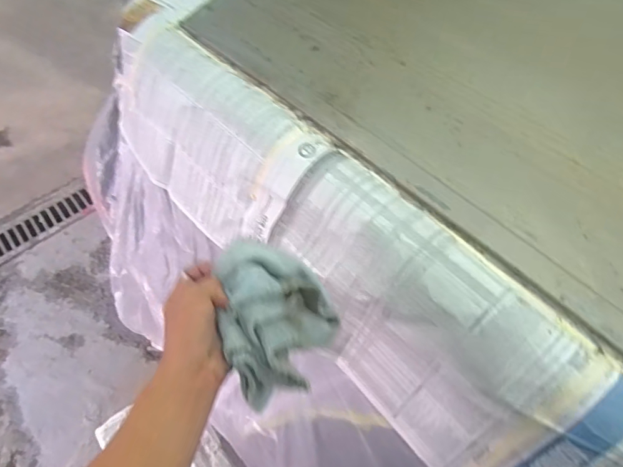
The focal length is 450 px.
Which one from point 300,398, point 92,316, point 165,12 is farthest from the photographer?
point 92,316

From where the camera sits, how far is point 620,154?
647 millimetres

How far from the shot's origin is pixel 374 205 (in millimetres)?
629

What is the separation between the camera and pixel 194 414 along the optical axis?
396mm

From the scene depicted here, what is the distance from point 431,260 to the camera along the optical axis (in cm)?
58.1

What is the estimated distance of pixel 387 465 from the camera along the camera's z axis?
703 mm

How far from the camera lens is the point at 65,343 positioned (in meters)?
2.171

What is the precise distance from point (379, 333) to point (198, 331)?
0.980 feet

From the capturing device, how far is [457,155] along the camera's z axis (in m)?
0.668

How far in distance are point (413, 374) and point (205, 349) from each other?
1.047 ft

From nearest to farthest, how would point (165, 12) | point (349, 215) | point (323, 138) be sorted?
1. point (349, 215)
2. point (323, 138)
3. point (165, 12)

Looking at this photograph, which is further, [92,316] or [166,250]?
[92,316]

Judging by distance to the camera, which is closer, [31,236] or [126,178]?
[126,178]

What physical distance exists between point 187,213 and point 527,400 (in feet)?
2.193

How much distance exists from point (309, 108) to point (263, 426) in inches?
25.54

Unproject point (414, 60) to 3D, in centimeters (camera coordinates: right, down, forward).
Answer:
(18.2, -30.7, 80.0)

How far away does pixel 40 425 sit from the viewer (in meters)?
2.013

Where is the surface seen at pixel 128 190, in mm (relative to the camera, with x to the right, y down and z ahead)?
(-427, -100, 1053)

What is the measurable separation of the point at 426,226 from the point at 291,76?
38.2cm

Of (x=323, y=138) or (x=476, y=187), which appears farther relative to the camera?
(x=323, y=138)

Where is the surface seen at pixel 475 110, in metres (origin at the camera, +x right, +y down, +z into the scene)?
(0.257, -0.192, 0.705)

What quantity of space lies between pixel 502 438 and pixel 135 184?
867 mm

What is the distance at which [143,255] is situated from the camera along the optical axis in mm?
1085
